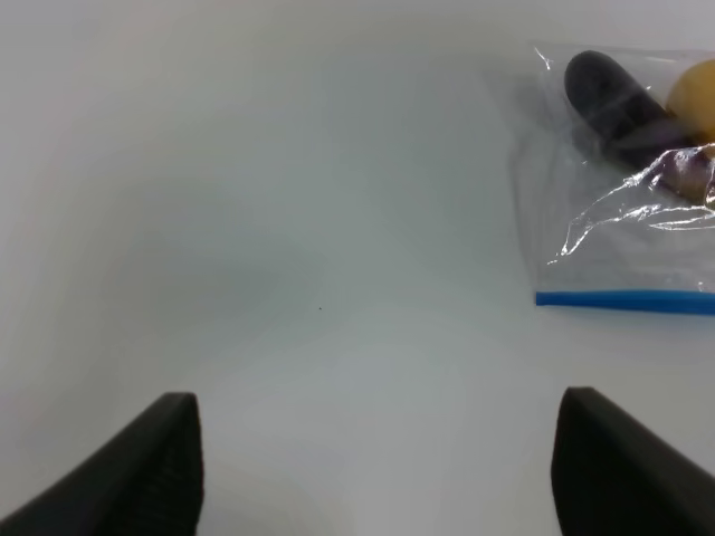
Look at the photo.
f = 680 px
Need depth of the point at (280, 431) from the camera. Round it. Approximately 11 inches.
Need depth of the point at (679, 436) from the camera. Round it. Approximately 12 inches.
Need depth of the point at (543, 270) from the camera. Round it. Approximately 14 inches.
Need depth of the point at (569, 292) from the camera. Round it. Approximately 14 inches.
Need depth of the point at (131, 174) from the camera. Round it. Approximately 15 inches.
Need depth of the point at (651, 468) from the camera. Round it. Approximately 3 inches.
